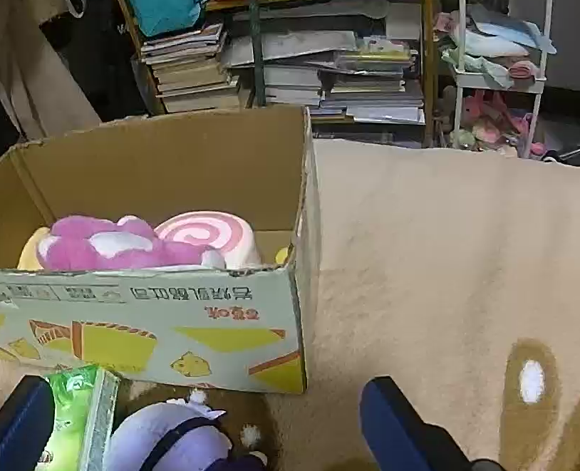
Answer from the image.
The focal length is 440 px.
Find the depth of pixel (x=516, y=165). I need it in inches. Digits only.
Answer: 15.6
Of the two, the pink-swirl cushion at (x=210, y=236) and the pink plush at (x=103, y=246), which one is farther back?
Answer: pink-swirl cushion
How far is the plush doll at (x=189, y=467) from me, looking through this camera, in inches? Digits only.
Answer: 7.5
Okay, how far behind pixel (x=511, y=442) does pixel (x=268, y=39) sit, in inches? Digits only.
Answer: 29.5
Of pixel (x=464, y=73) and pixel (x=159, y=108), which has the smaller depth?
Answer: pixel (x=464, y=73)
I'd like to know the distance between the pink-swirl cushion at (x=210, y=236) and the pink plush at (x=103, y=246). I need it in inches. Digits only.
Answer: 2.6
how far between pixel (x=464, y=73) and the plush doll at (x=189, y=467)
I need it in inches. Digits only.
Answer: 32.4
